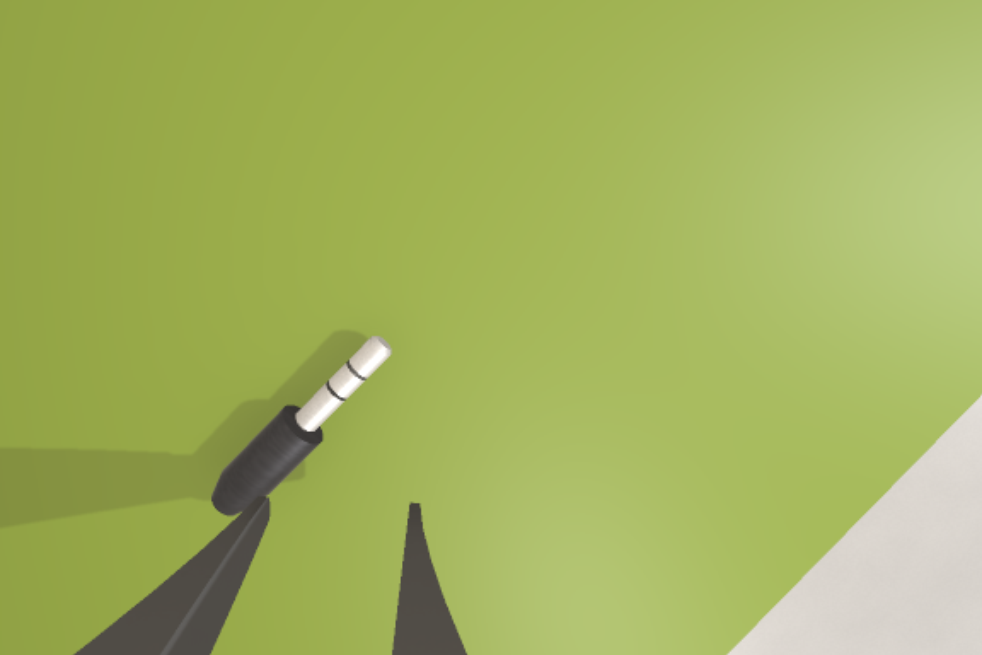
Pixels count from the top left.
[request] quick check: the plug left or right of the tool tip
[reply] left
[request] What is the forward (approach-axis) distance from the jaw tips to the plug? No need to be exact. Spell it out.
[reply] one centimetre
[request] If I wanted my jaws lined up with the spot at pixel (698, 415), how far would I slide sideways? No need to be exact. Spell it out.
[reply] right: nine centimetres
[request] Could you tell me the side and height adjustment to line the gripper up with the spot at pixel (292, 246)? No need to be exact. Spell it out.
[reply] left: one centimetre, then up: six centimetres
